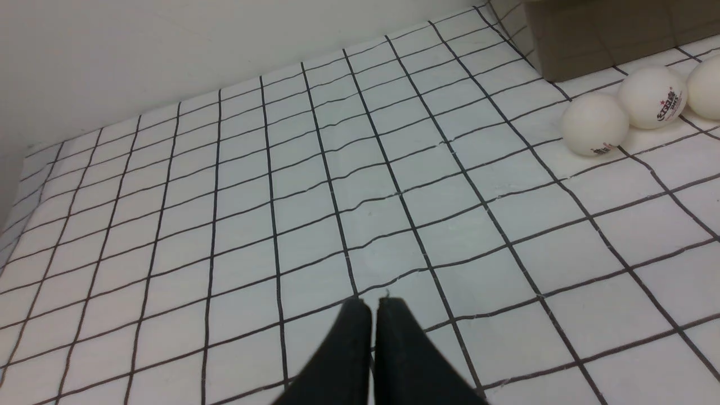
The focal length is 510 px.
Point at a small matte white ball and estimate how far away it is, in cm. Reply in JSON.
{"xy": [593, 121], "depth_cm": 32.2}
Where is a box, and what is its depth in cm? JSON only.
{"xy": [576, 37], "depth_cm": 37.3}
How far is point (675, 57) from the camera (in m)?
0.389
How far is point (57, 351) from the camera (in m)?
0.339
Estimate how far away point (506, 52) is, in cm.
46.8
